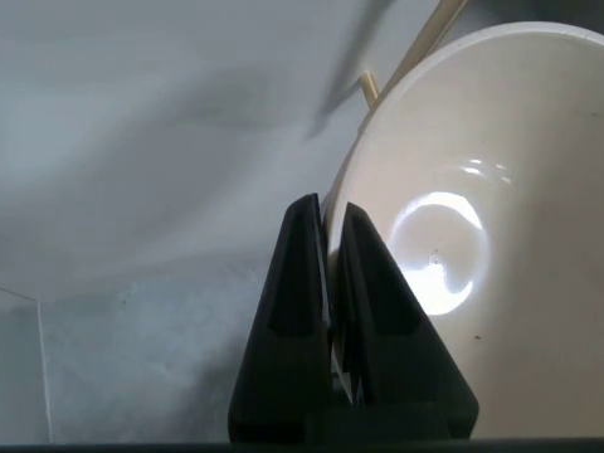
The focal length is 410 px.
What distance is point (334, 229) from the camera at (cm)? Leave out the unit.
10.3
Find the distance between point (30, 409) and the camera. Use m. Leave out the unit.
0.599
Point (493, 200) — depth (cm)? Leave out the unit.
17.5
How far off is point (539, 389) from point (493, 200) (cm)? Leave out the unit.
7.6
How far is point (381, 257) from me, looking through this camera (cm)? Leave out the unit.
9.6
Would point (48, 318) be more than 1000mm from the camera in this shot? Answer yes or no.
no
